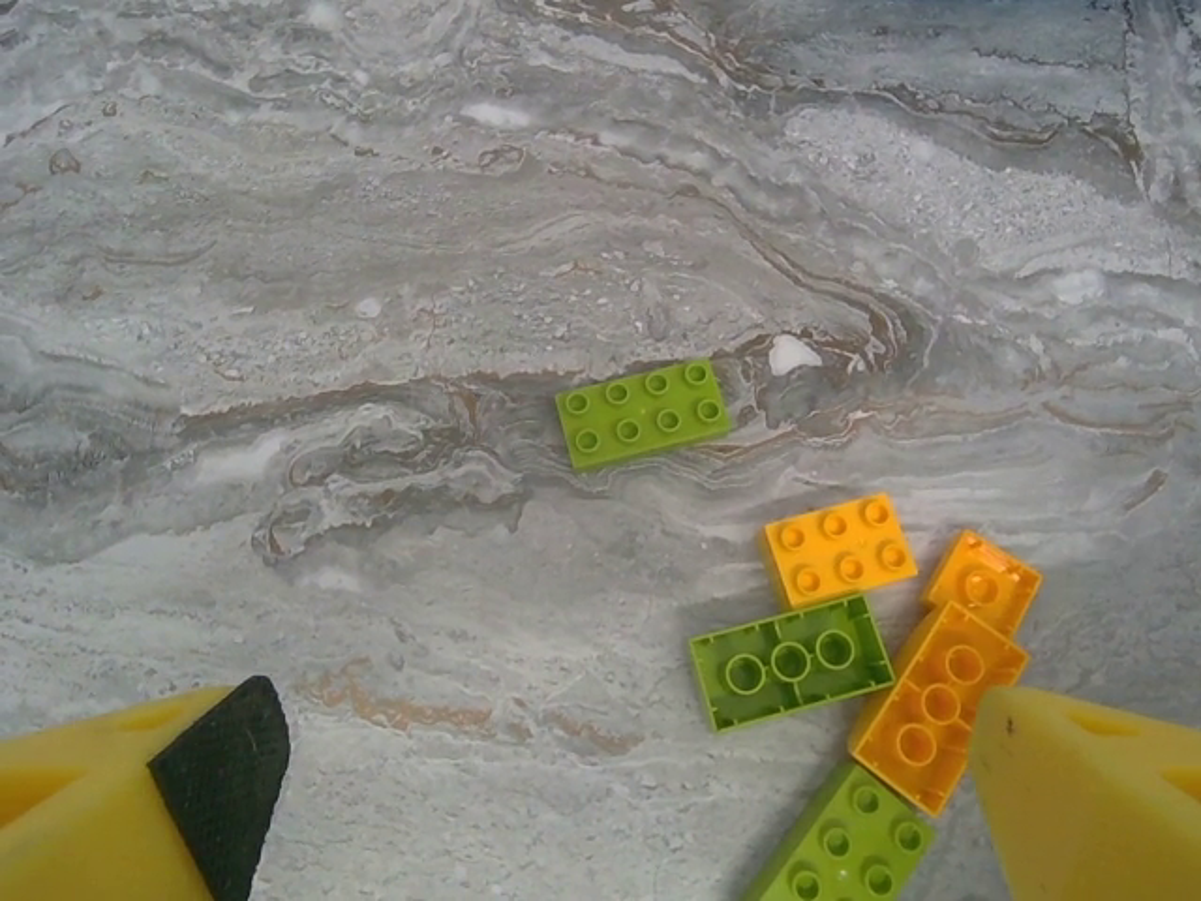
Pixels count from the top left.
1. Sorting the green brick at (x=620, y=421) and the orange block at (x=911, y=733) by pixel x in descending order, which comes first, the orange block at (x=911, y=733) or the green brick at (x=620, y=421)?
the orange block
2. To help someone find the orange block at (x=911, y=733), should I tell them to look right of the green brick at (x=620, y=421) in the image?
yes
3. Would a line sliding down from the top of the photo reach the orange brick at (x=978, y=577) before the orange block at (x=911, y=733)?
yes
